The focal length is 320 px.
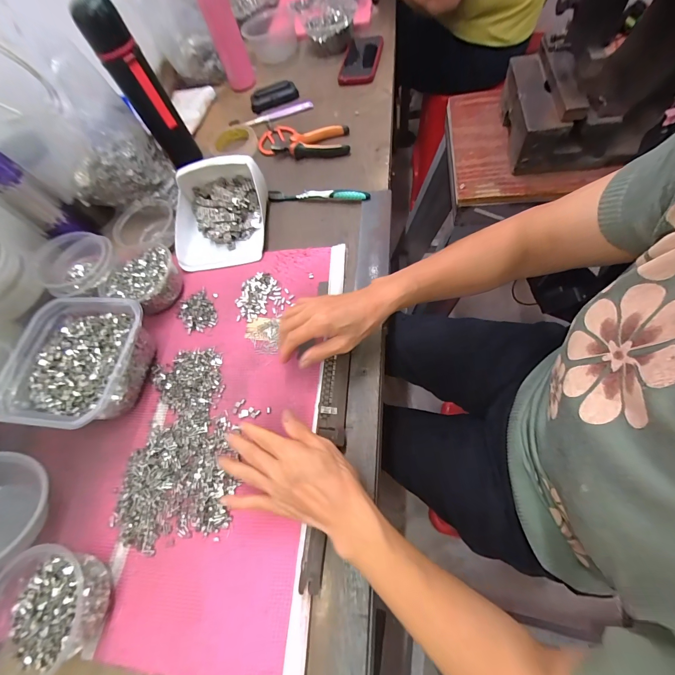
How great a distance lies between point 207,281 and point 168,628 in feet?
1.435

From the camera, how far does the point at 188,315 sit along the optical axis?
0.489m

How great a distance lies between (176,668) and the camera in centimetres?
31.4

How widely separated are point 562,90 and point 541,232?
324 mm

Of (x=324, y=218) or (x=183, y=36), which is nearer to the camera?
(x=324, y=218)

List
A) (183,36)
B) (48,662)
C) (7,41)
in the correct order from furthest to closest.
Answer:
(183,36), (7,41), (48,662)

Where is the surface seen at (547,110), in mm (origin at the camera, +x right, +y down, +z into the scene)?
(330, -356, 503)

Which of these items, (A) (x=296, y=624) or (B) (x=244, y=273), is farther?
(B) (x=244, y=273)

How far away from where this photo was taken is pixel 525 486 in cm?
40.4

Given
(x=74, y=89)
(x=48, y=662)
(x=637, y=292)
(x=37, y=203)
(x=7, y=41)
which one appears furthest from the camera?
(x=7, y=41)

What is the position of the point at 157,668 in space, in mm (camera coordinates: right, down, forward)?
(-178, 328, 317)

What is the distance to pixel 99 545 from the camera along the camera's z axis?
0.379 m

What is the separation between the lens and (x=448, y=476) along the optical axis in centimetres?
54.2

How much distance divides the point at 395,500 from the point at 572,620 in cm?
46.8

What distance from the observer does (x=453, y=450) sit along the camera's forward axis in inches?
21.85

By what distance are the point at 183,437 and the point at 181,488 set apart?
0.198ft

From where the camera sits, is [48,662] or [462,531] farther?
[462,531]

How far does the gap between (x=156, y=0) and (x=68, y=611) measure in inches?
44.00

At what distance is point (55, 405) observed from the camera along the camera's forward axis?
1.372ft

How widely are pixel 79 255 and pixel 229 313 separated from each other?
28.0 cm

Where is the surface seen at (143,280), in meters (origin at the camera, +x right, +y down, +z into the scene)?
(-0.294, -0.087, 0.487)

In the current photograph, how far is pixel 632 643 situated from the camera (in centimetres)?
19.9

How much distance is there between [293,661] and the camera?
0.302 meters
